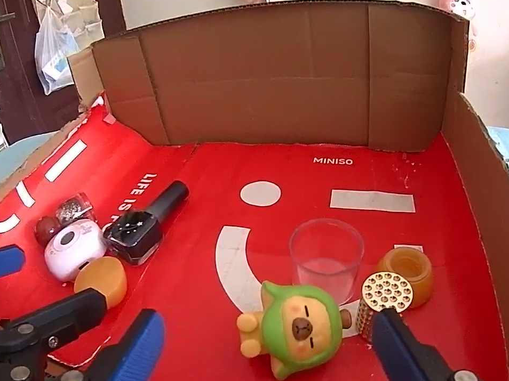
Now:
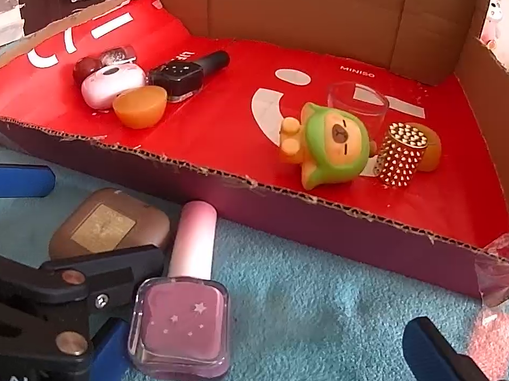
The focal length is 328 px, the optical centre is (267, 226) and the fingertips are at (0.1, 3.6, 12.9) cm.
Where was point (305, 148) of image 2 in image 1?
[267, 349]
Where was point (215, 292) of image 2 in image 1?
out of view
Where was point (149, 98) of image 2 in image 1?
[106, 278]
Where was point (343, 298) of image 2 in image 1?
out of view
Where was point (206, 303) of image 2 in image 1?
out of view
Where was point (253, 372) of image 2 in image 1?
out of view
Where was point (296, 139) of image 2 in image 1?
[255, 339]
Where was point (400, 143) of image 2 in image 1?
[377, 311]
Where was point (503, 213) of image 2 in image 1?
[502, 365]
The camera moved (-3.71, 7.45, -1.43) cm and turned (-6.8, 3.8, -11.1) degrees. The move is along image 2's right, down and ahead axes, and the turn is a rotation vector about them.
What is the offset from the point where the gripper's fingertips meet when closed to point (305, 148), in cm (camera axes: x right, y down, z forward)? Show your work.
Match in image 1: (267, 349)
Lens distortion: small
Corrected for the turn = (267, 349) rotated by (6.8, -3.8, 11.1) degrees = (226, 303)
Disparity in y = 303 - 148 = 155 px
Pixels from centre = 303 - 226 = 77 px
Depth = (focal length · move down - pixels from centre · move ahead) / disparity = (328 · 7.45 - 77 · (-1.43)) / 155 = (2443.6 - (-110.11)) / 155 = 2553.71 / 155 = 16.5 cm
Right of the camera = (x - centre x) · depth / focal length = (305 - 267) · 16.5 / 328 = 1.9 cm
Down from the camera = (y - centre y) · depth / focal length = (148 - 226) · 16.5 / 328 = -3.9 cm
From the fingertips = (right, down, depth) - fingertips = (1.9, -3.9, 16.5) - (0.1, 3.6, 12.9) = (1.8, -7.5, 3.6) cm
Between the fingers? no
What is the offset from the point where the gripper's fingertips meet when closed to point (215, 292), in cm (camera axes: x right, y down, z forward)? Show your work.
Match in image 1: out of view, so can't triangulate
Depth ≈ 11.5 cm
Right of the camera = (x - centre x) · depth / focal length = (215 - 267) · 11.5 / 328 = -1.8 cm
Down from the camera = (y - centre y) · depth / focal length = (292 - 226) · 11.5 / 328 = 2.3 cm
From the fingertips = (right, down, depth) - fingertips = (-1.8, 2.3, 11.5) - (0.1, 3.6, 12.9) = (-1.9, -1.3, -1.4) cm
Between the fingers? maybe
